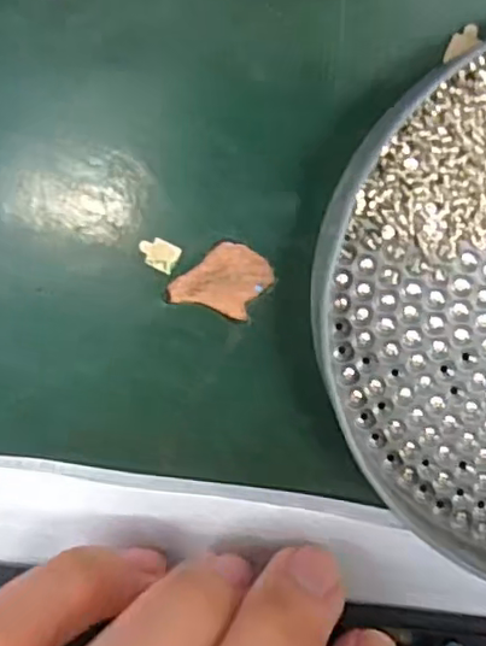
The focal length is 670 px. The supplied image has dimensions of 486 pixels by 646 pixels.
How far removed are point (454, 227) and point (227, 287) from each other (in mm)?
48

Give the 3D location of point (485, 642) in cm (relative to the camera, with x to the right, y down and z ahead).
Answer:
(5.3, 7.0, 16.4)

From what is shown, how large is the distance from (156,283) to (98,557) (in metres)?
0.057

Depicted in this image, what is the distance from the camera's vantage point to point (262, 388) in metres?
0.149

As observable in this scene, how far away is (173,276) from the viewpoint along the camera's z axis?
144 millimetres

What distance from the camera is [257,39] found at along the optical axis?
132 mm

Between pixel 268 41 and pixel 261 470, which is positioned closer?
pixel 268 41

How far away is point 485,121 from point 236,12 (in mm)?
53

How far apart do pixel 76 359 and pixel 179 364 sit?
2.3 cm

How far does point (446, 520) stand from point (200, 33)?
11.3cm

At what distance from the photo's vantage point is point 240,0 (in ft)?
0.424

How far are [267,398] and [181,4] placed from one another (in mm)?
84

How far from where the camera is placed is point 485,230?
0.134m

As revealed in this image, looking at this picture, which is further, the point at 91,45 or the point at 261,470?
the point at 261,470

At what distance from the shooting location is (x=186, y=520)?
159mm

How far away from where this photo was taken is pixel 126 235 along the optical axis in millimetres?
141

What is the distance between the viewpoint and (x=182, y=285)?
5.77 inches

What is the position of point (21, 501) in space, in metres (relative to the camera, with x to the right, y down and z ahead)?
(-0.050, 0.040, 0.156)

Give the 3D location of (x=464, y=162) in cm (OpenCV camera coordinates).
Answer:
(4.2, -3.1, 13.0)

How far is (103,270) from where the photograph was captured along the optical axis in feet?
0.470
